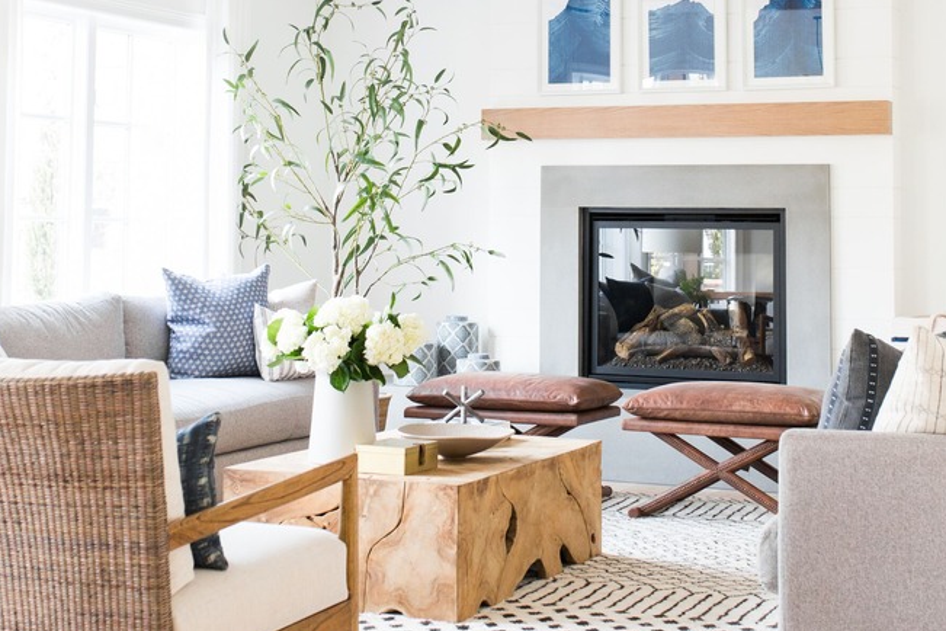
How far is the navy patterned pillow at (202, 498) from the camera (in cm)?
288.5
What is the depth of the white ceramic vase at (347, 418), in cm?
437.9
